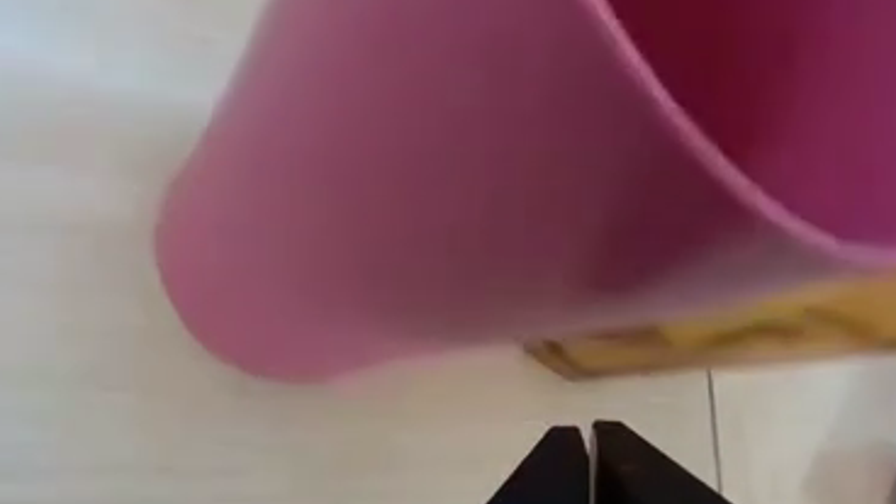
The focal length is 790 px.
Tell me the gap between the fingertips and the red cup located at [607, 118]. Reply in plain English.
2.1 in, roughly.
